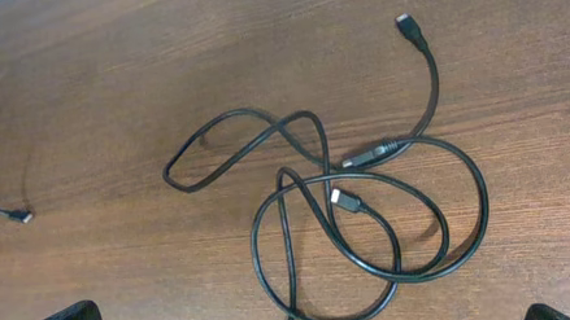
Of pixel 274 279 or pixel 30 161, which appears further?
pixel 30 161

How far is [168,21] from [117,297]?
354mm

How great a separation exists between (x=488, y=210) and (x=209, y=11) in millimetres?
409

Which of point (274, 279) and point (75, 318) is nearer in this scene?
point (75, 318)

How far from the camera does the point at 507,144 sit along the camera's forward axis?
0.337m

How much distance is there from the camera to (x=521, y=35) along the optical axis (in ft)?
1.179

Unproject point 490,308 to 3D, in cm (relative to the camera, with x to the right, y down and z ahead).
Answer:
(15.7, 11.4, 30.7)

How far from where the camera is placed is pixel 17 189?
615mm

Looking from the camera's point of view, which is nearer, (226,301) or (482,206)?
(482,206)

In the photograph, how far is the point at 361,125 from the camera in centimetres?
40.3

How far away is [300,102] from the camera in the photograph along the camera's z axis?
0.442 m

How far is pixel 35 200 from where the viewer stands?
1.933ft

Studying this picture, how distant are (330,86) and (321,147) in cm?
6.6

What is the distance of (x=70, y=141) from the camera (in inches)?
23.37

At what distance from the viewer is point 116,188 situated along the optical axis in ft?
1.725

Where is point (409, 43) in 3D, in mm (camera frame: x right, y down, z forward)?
(121, -113, 406)

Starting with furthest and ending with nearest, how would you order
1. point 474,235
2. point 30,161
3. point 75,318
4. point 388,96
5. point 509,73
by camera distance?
1. point 30,161
2. point 388,96
3. point 509,73
4. point 474,235
5. point 75,318

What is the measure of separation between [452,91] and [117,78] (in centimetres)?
43.6

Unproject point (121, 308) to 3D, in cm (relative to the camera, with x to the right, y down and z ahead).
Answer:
(-17.9, 16.5, 46.7)

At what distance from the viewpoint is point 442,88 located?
37.7 centimetres

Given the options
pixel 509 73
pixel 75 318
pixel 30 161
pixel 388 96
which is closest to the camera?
pixel 75 318

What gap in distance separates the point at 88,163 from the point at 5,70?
304 mm

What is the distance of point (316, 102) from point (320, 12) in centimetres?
10.9
